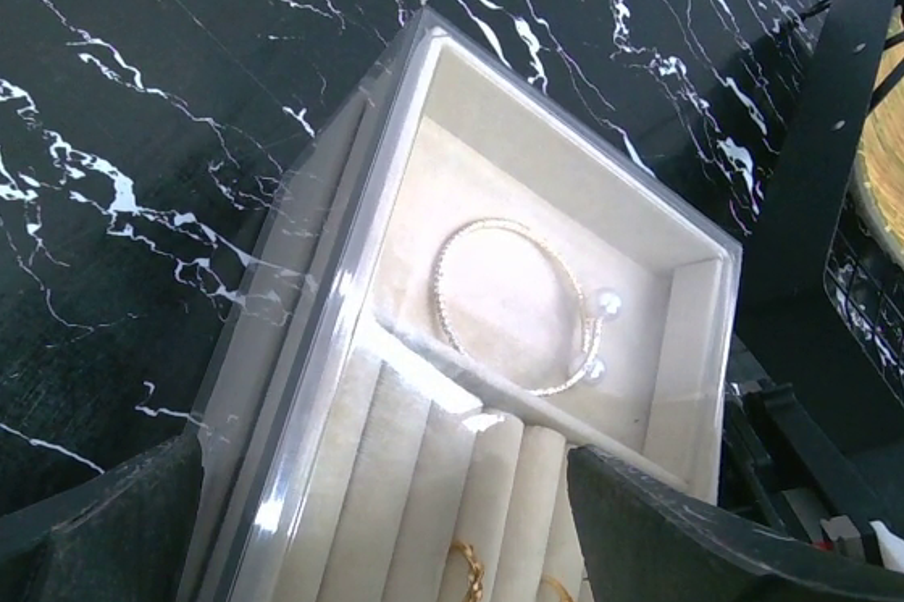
Is the pearl located at column 607, row 299 sitting left or right of the fingertips? Reply in plain English.
Answer:
I'd say right.
